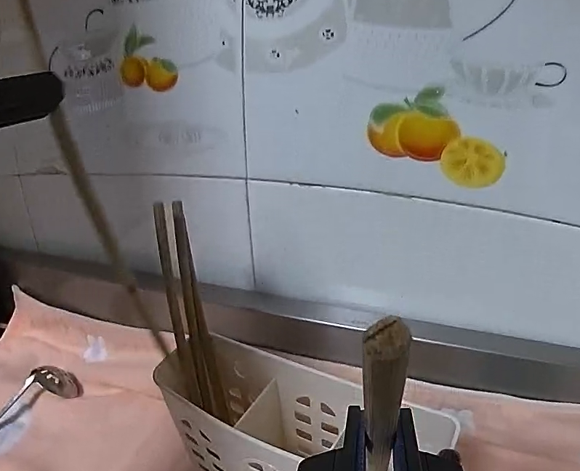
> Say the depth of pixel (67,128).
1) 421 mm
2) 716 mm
1) 421 mm
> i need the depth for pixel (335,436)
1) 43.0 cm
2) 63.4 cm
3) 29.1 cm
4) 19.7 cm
3) 29.1 cm
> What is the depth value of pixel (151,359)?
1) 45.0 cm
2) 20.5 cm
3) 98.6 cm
1) 45.0 cm
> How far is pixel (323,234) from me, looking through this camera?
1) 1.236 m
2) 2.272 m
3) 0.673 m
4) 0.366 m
4) 0.366 m
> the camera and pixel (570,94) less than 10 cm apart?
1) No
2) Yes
1) No
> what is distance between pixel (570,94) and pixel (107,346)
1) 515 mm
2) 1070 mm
1) 515 mm
